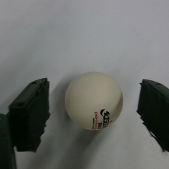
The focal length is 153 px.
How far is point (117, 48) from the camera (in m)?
0.137
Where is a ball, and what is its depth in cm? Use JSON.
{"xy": [93, 101], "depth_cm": 8.9}
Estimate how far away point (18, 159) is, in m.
0.113
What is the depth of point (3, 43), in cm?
12.4
